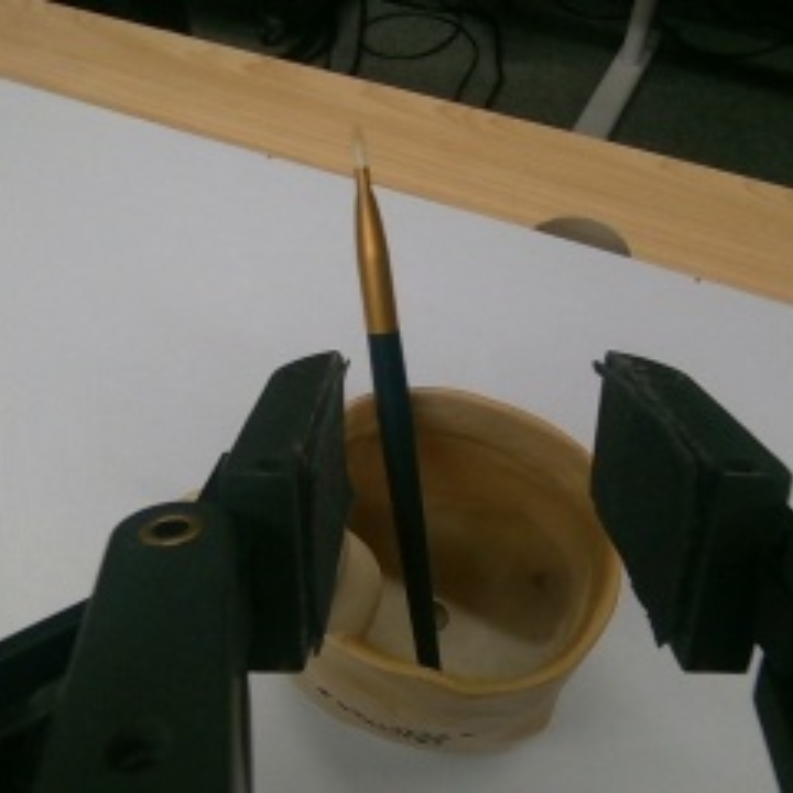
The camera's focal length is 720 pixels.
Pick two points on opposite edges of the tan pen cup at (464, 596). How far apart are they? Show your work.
True span ≈ 8.3 cm
Edge pixels: (437, 749), (500, 405)
Span in the image = √((500 − 437)² + (749 − 405)²) = 350 px
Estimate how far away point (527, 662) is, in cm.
20.4
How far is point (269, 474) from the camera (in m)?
0.07
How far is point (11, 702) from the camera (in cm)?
6.4
